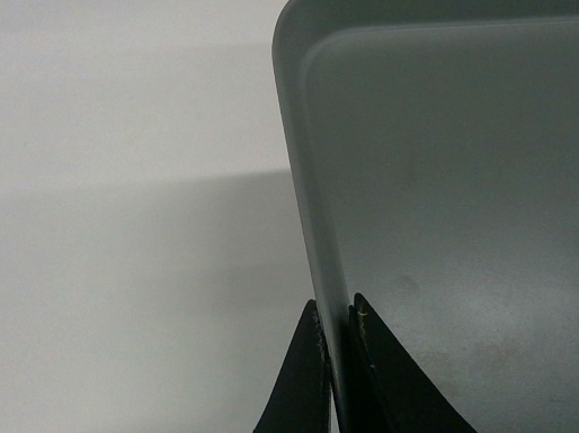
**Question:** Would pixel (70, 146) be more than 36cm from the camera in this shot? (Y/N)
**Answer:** N.

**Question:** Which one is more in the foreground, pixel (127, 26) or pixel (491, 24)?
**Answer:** Pixel (491, 24).

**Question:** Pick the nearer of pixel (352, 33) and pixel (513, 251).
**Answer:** Pixel (513, 251).

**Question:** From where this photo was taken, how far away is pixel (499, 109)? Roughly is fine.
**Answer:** 13cm.

